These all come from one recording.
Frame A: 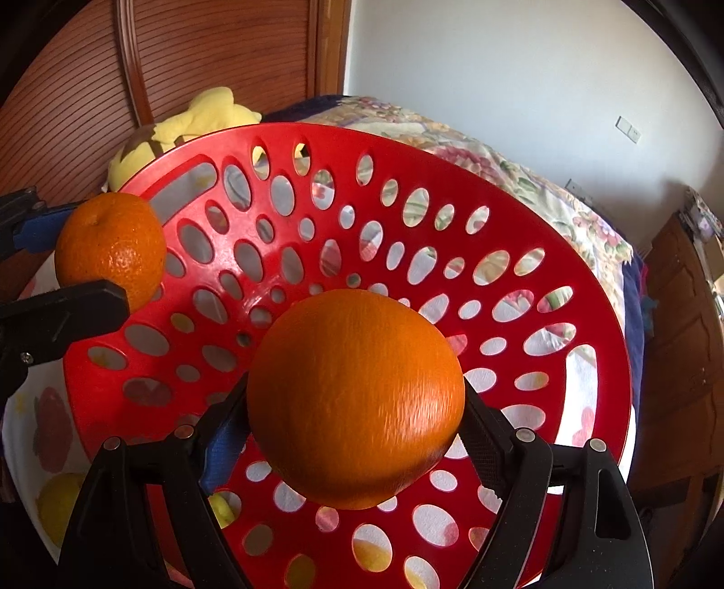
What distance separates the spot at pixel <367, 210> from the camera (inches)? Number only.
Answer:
7.1
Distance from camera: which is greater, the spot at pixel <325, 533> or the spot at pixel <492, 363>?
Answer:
spot at pixel <492, 363>
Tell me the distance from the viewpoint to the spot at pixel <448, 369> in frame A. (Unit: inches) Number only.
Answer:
3.3
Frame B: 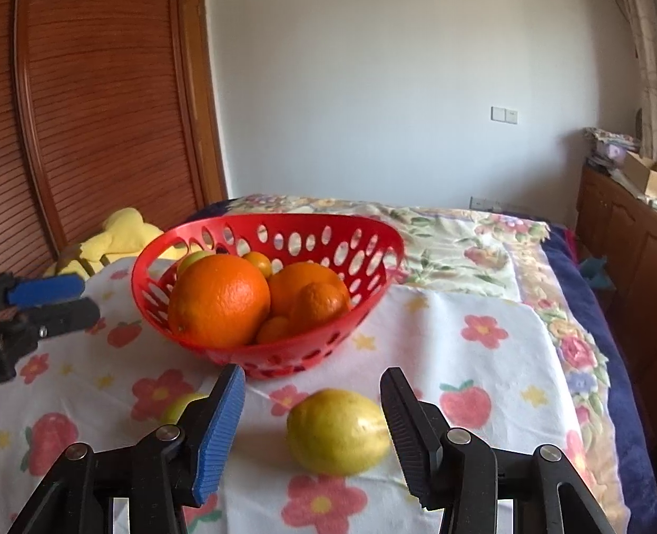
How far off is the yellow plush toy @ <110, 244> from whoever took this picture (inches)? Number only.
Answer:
26.3
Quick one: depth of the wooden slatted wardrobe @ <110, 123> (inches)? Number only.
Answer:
31.9
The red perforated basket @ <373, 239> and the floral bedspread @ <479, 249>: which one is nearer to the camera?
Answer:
red perforated basket
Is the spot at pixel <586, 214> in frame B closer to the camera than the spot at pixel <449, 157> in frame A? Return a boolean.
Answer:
False
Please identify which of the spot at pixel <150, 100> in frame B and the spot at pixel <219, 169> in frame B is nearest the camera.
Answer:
spot at pixel <150, 100> in frame B
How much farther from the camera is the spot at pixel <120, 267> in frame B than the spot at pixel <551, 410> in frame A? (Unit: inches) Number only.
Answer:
15.1
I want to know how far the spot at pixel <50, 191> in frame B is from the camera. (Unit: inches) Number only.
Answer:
25.4
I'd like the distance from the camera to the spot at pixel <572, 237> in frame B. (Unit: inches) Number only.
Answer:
43.1
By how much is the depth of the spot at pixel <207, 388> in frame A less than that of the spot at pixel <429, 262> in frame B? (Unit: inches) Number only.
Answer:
33.4
